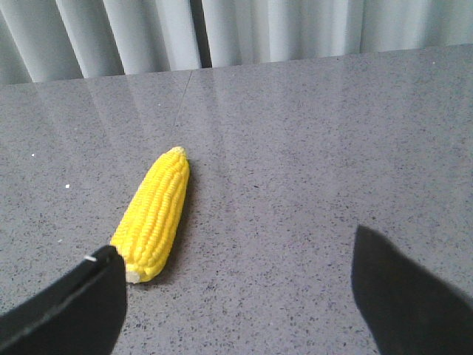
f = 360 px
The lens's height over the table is 26 cm.
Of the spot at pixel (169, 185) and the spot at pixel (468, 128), the spot at pixel (468, 128) is lower.
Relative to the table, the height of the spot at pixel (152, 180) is 4 cm.
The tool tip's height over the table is 17 cm.
